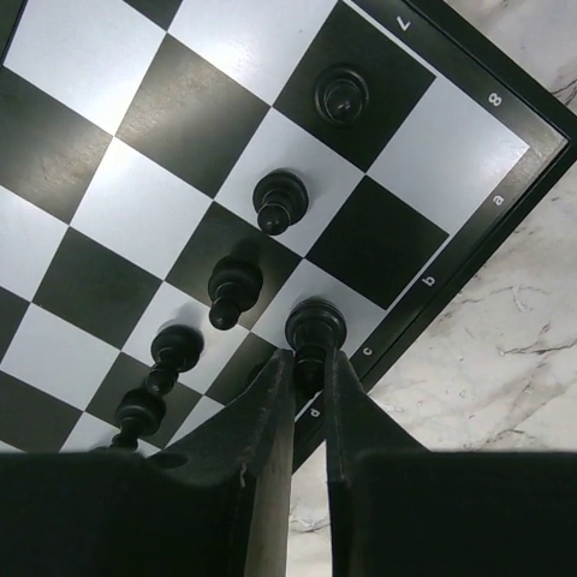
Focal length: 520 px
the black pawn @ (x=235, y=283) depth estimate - 6.1 in
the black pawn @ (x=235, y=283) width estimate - 0.6 in
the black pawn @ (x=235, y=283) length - 0.9 in
